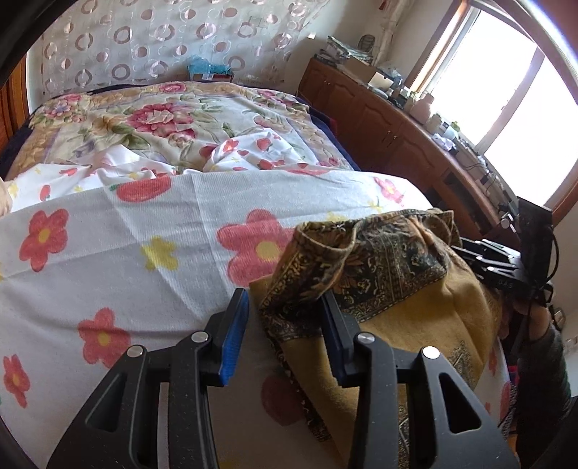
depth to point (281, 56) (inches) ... 56.2
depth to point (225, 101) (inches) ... 32.7
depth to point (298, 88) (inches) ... 70.5
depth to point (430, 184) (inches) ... 42.4
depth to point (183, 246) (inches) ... 5.3
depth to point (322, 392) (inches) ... 3.5
